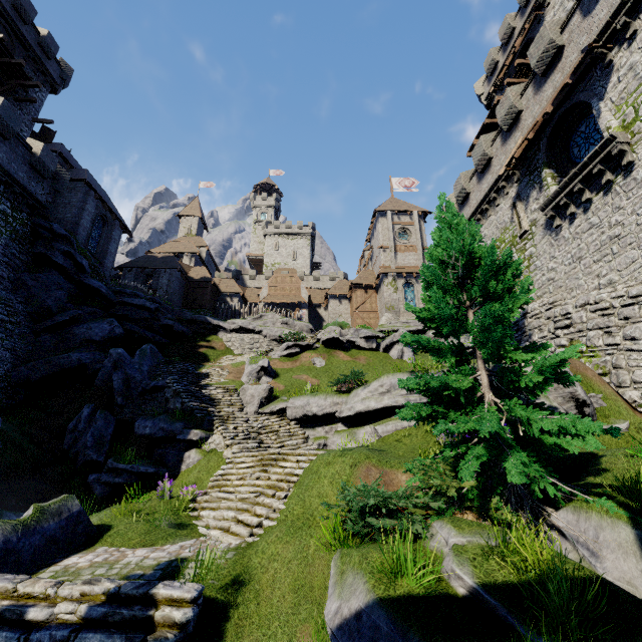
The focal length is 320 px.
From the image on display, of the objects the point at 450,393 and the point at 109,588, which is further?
the point at 450,393

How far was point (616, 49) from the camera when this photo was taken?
12.5 metres

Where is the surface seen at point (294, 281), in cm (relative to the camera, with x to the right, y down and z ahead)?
(-364, -542, 4391)

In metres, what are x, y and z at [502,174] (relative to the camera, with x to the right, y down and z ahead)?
(9.98, -8.10, 17.69)

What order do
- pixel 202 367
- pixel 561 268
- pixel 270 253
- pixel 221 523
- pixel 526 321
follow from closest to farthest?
1. pixel 221 523
2. pixel 561 268
3. pixel 526 321
4. pixel 202 367
5. pixel 270 253

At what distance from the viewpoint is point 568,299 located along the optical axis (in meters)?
14.7

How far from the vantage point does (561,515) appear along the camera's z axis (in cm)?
616

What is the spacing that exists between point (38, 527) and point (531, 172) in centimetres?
2371

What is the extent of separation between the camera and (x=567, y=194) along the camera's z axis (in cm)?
1433

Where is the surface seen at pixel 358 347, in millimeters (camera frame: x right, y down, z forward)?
(3113, 2200, 26562)

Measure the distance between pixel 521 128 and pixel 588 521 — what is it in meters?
19.3

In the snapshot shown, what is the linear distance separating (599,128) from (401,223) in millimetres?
26621

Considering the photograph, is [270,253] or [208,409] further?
[270,253]

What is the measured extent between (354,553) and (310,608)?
1.55 meters

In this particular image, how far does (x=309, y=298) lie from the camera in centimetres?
4372

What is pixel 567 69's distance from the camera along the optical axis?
14.4 m

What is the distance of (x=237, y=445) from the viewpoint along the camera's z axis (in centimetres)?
1323

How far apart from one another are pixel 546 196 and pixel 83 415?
26.7 meters

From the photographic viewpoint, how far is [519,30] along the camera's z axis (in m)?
26.2

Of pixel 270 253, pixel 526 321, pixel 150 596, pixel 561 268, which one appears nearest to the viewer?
pixel 150 596

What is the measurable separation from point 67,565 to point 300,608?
16.1ft

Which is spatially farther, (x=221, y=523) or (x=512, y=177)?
(x=512, y=177)

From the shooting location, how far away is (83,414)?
1756cm
